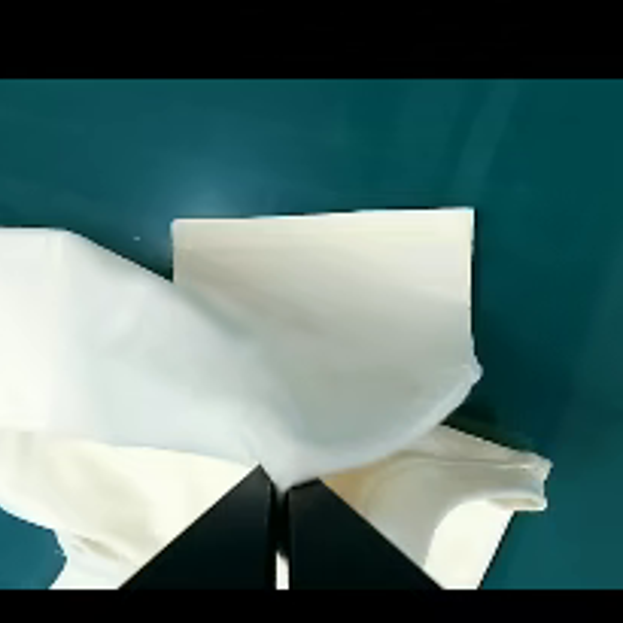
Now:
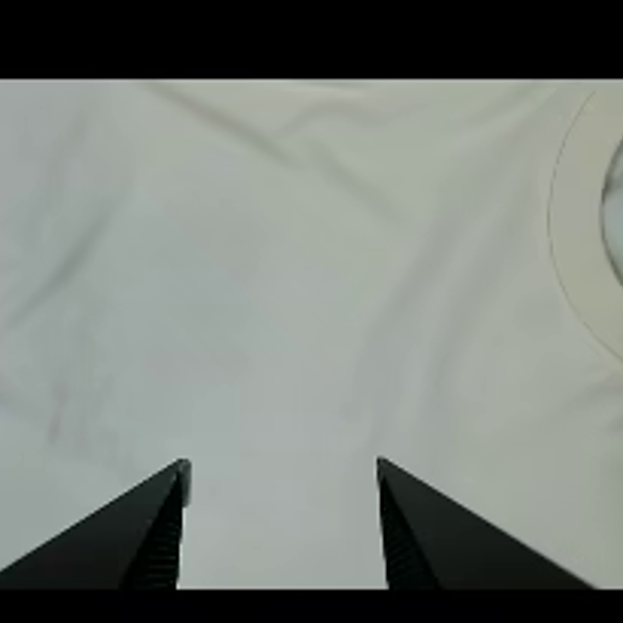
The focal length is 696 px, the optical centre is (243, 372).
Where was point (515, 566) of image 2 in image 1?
on the gripper
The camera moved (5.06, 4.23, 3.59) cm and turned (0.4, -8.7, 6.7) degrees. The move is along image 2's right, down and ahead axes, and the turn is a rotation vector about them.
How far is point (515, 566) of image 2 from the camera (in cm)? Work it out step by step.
Match in image 1: it moves with the camera, so can't triangulate
Depth ≈ 10.9 cm
